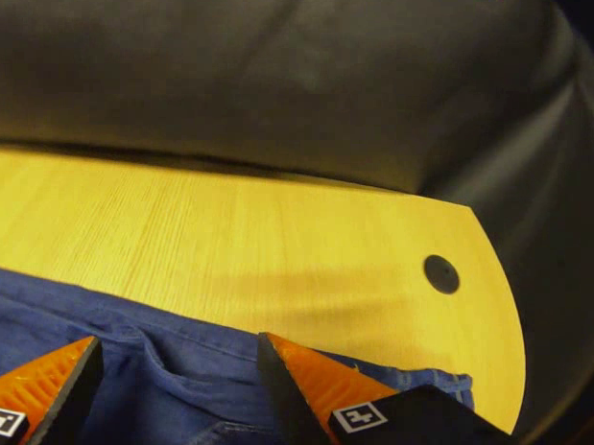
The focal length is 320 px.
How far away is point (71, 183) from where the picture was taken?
0.804 ft

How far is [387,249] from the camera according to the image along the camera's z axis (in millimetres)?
313

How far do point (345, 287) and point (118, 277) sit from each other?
18.7 centimetres

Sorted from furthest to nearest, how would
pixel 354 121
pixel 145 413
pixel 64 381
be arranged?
1. pixel 354 121
2. pixel 145 413
3. pixel 64 381

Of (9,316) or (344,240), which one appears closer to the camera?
(9,316)

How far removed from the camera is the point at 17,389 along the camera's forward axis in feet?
0.193

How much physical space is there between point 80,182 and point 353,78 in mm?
296

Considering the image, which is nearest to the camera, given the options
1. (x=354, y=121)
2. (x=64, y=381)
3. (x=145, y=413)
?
(x=64, y=381)

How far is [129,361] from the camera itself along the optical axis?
15.5cm

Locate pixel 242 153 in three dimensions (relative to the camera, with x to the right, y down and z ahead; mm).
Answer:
(-55, -81, 312)

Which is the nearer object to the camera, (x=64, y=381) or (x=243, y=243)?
(x=64, y=381)

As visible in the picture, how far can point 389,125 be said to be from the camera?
31.1cm

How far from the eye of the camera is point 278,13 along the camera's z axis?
195mm

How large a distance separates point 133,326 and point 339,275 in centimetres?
17.4

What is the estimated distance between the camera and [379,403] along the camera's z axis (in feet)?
0.277

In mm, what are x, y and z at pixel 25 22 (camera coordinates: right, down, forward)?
(-207, -207, 130)

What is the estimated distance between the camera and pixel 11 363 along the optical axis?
0.114 meters

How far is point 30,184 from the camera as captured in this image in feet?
0.734

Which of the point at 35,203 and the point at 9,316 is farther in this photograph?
the point at 35,203

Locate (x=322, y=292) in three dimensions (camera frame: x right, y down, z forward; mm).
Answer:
(24, 64, 251)

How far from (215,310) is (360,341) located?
4.69 inches

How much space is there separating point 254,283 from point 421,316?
165mm

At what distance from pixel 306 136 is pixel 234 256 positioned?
0.516ft
